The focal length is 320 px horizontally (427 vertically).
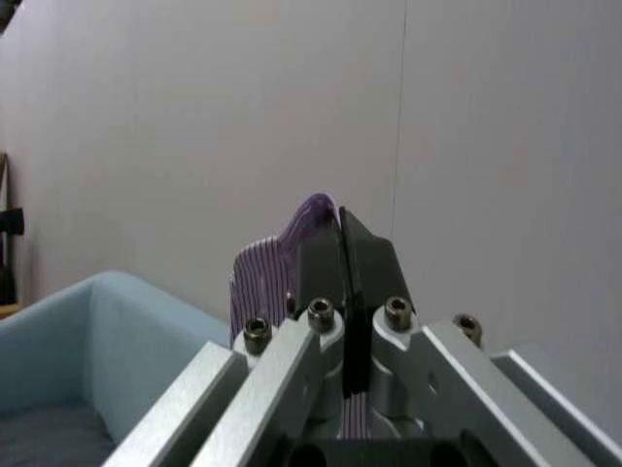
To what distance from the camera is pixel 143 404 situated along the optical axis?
96.7 centimetres

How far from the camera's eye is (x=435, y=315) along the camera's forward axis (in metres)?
0.550
